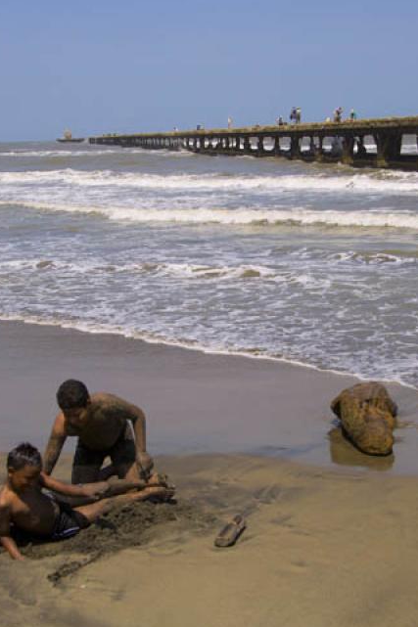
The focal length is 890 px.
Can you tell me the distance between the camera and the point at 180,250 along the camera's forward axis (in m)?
14.6

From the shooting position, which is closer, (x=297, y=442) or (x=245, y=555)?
(x=245, y=555)

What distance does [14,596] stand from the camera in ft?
12.0

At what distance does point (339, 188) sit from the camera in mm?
28309

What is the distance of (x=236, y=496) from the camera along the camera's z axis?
15.6 feet

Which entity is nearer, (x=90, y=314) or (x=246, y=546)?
(x=246, y=546)

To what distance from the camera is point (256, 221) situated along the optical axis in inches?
747

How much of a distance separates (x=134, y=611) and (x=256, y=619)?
483mm

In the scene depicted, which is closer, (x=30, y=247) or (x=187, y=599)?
(x=187, y=599)

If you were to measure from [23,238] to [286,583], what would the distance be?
1388 centimetres

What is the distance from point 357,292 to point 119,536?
6679mm

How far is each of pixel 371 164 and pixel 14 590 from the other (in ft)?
112

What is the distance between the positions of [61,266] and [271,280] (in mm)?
3341

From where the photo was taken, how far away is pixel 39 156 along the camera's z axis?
60615 millimetres

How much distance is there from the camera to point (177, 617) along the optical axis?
342 cm

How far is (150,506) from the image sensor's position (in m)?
4.46

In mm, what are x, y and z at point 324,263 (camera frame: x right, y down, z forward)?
(1662, -719, 12830)

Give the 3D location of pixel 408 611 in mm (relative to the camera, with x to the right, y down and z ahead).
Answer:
(762, 1140, 3411)

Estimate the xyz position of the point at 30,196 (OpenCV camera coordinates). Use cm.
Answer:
(-558, -368, 2788)

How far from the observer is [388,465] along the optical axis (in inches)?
205

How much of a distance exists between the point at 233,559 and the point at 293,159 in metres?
40.8

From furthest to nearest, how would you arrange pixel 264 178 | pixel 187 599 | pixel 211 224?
pixel 264 178
pixel 211 224
pixel 187 599

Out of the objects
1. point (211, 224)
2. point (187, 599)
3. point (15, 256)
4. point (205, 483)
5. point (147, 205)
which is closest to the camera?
point (187, 599)
